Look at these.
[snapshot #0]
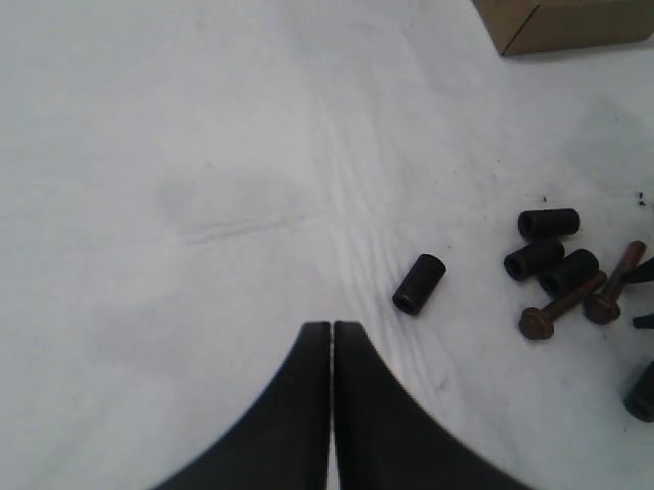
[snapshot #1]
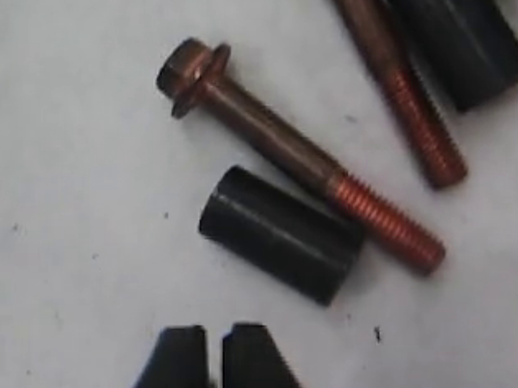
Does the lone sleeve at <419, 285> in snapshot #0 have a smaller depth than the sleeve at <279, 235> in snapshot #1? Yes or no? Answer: No
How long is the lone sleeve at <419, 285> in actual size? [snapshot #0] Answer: 3.6 cm
